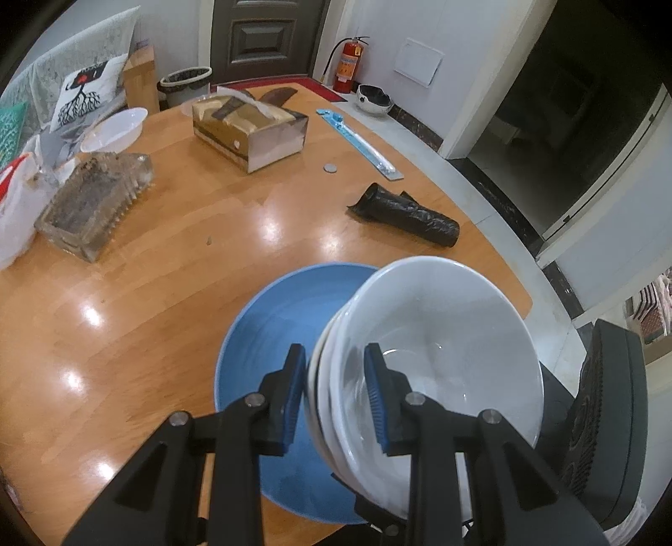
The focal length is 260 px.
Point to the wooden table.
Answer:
[167,261]

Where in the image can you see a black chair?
[605,420]

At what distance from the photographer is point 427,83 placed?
1161mm

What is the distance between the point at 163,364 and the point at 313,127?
417 millimetres

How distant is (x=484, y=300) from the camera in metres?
0.13

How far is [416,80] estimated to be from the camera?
1.20 m

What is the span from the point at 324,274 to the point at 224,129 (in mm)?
234

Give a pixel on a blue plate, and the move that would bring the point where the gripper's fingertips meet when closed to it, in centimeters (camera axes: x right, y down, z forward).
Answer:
[273,336], offset (-4.8, 0.6, 6.4)

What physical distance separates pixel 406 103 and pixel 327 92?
613 millimetres

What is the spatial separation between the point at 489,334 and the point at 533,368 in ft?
0.12

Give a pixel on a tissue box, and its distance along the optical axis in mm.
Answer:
[248,125], 250 mm

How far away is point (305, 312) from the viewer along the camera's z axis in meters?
0.21

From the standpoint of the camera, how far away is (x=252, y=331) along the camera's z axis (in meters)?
0.18

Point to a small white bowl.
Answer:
(113,130)

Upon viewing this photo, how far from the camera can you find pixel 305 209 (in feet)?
0.95

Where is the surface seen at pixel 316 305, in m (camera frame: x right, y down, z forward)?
(-0.015, 0.017, 0.216)

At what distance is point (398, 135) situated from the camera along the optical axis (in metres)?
1.40

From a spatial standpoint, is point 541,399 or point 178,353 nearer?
point 541,399

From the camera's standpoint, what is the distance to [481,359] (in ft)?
0.45

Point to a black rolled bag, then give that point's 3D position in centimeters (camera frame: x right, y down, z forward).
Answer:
(407, 214), at (8.3, -8.0, 27.9)

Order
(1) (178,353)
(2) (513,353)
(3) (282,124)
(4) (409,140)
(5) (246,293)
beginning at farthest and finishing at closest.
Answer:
(4) (409,140)
(3) (282,124)
(5) (246,293)
(1) (178,353)
(2) (513,353)

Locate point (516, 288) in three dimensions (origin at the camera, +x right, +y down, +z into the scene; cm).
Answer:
(27.4, 0.7, 31.8)

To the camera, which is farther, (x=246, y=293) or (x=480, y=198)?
(x=480, y=198)
